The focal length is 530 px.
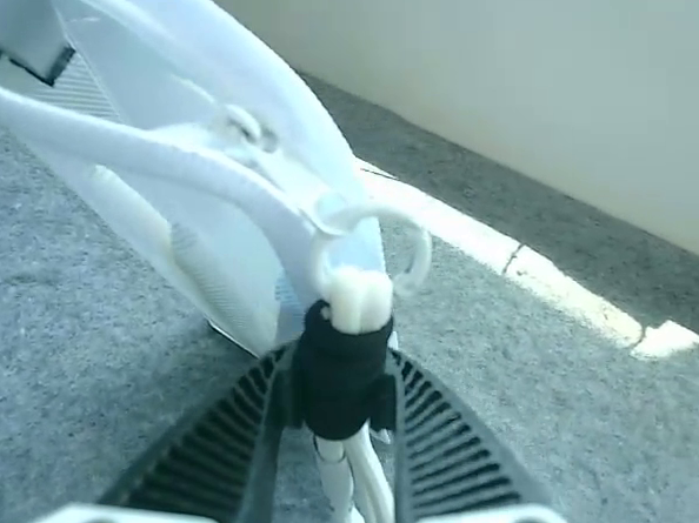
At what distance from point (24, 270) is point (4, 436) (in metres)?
0.111

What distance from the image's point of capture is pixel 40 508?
0.718 ft

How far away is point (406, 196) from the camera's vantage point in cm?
42.4

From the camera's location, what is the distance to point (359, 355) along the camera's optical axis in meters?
0.110

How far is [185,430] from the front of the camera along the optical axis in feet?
0.297

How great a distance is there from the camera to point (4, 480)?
0.225m

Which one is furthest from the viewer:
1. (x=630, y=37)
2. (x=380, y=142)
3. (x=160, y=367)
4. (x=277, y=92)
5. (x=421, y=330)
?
(x=380, y=142)

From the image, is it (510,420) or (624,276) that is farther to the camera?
(624,276)

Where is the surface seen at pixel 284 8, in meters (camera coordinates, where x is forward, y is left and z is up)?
(0.563, 0.069, 0.268)

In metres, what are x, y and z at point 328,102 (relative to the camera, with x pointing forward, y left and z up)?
(0.534, 0.021, 0.160)

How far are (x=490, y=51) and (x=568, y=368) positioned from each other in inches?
10.80

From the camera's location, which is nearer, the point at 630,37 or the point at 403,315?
the point at 403,315

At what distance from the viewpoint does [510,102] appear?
0.452 m

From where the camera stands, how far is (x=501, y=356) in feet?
1.013

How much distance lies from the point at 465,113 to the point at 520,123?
5.3 centimetres

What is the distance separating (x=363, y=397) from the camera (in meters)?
0.115

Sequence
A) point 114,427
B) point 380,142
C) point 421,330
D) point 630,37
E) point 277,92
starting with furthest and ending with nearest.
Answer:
point 380,142, point 630,37, point 421,330, point 114,427, point 277,92

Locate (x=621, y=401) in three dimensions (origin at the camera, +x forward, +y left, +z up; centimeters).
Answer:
(29.5, -15.2, -7.8)

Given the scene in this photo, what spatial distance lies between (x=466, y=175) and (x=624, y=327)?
18.3 centimetres

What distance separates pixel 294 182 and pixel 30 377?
0.221m

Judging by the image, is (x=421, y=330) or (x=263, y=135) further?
(x=421, y=330)

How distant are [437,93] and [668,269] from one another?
24.8cm

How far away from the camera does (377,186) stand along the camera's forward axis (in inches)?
16.96
